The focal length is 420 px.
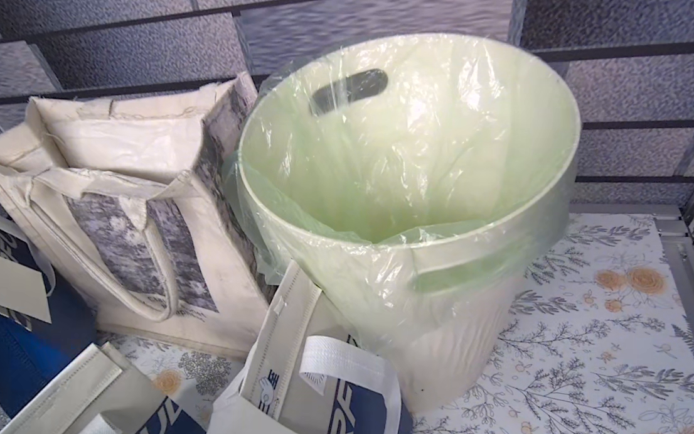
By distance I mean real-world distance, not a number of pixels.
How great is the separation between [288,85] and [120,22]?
0.366m

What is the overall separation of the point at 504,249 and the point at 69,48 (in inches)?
27.58

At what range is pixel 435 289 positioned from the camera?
28.8cm

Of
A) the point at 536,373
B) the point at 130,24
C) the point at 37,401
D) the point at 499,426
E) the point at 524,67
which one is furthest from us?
the point at 130,24

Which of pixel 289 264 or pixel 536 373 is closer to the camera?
pixel 289 264

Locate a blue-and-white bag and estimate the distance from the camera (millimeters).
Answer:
(346, 409), 311 millimeters

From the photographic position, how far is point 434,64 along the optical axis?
17.99 inches

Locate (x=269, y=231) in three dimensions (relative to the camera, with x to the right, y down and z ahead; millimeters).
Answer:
(-59, 11, 311)

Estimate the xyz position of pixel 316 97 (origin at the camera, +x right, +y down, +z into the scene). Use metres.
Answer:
(-0.033, -0.111, 0.444)

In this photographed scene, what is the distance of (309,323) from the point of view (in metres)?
0.301

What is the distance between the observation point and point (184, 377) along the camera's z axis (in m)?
0.541

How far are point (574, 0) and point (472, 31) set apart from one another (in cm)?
10.8

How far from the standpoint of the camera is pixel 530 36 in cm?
57.0

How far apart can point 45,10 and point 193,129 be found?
0.332m

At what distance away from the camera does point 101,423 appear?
0.892 ft

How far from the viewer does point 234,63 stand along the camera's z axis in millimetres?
638

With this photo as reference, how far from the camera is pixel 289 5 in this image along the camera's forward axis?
1.908 feet

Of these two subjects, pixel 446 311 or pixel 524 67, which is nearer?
pixel 446 311
